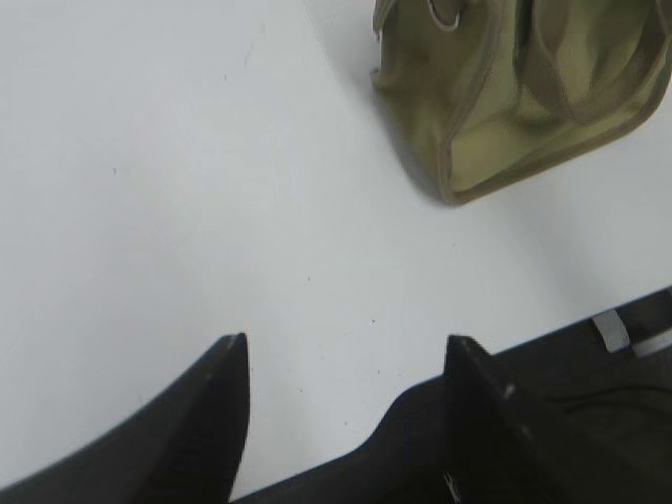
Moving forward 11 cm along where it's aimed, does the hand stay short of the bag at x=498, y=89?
Yep.
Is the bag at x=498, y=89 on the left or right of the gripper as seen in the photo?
right
